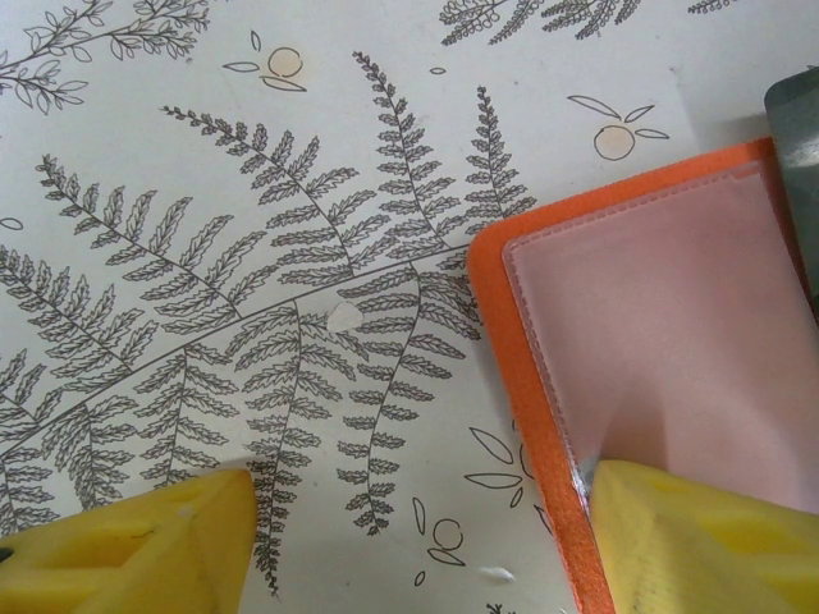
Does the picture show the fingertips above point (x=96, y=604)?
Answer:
Yes.
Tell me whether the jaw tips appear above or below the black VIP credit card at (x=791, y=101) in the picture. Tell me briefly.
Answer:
The jaw tips appear below the black VIP credit card at (x=791, y=101) in the picture.
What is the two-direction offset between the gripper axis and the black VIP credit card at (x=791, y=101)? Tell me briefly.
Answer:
You'd move 7.0 centimeters to the right and 6.6 centimeters up.
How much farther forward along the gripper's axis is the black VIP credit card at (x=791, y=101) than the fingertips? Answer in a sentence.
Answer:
Only counting the approach direction, the black VIP credit card at (x=791, y=101) is forward of the fingertip plane by 3.2 centimeters.
